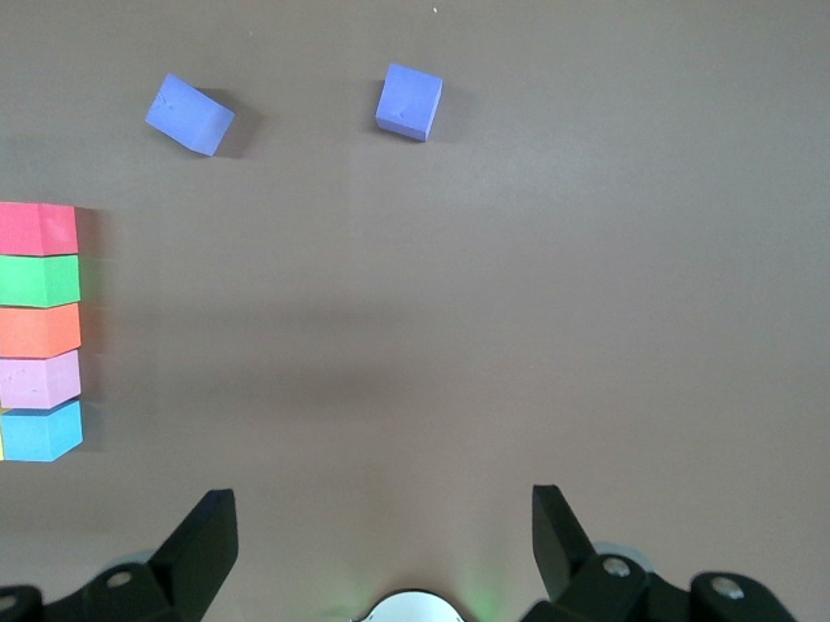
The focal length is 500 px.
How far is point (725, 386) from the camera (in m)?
0.658
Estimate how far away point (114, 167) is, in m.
0.623
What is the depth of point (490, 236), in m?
0.630
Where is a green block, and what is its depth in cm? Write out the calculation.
Location: (33, 281)
Edges: (40, 257), (40, 306)
Size in the image = 306 - 257 = 49 px
Real size: about 5.8 cm
Depth = focal length * real size / size in the image = 500 * 5.8 / 49 = 59.2 cm
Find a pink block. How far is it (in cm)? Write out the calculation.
Location: (33, 382)
Edges: (36, 360), (42, 409)
Size in the image = sqrt((42 - 36)^2 + (409 - 360)^2) = 49 px
Real size: about 6.3 cm
Depth = focal length * real size / size in the image = 500 * 6.3 / 49 = 64.3 cm
